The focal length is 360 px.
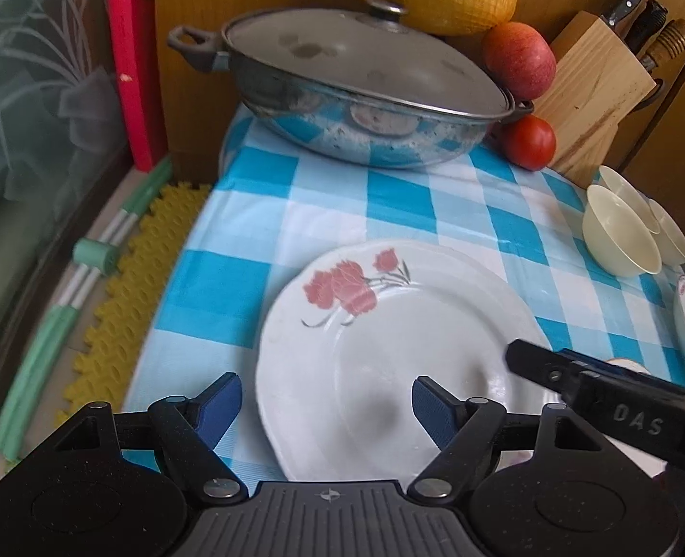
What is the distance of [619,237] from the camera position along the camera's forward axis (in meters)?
0.32

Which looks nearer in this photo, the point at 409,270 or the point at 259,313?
the point at 259,313

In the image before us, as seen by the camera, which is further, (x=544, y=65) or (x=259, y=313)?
(x=544, y=65)

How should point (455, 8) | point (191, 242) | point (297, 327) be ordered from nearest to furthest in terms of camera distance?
point (297, 327)
point (191, 242)
point (455, 8)

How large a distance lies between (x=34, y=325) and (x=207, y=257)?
48.7 centimetres

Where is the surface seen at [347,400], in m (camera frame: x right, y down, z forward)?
(0.003, 0.060, 0.169)

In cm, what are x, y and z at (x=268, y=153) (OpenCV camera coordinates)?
(-5.9, -10.1, 27.3)

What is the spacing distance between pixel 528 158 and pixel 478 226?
0.472 feet

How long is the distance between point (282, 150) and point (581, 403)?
0.876ft

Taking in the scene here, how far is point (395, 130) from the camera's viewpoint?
8.91 inches

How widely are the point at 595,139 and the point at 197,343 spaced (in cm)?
47.8

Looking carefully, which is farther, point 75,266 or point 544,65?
point 75,266

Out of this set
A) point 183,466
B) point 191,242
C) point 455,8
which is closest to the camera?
point 183,466

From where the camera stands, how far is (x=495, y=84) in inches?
11.90

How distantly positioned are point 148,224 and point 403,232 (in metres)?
0.51

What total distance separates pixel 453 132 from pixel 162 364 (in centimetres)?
23.8

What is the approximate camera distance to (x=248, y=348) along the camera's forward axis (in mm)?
175

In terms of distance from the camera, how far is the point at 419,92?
21.2 cm

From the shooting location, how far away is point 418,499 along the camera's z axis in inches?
2.22

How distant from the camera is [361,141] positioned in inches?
9.66

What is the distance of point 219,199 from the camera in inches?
9.12

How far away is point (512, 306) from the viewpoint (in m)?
0.21

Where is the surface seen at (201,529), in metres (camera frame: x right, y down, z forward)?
(-0.023, 0.041, 0.045)
